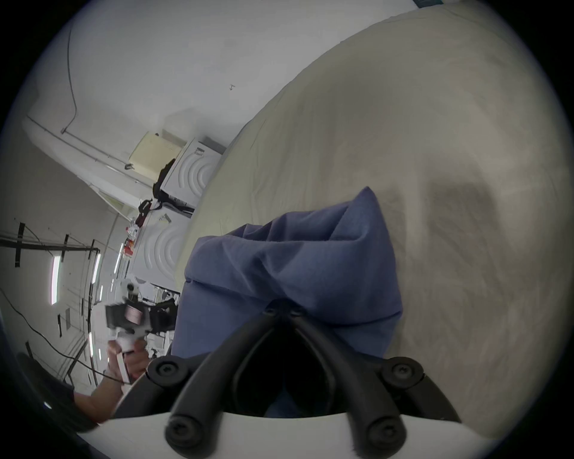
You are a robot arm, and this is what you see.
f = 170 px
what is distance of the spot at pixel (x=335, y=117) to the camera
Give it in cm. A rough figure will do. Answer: 17 cm
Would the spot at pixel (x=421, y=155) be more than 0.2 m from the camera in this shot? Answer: no
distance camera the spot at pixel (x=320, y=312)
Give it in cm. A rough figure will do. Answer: 8 cm
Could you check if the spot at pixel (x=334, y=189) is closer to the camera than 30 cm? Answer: yes
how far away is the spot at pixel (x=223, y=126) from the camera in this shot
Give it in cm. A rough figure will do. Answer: 120 cm
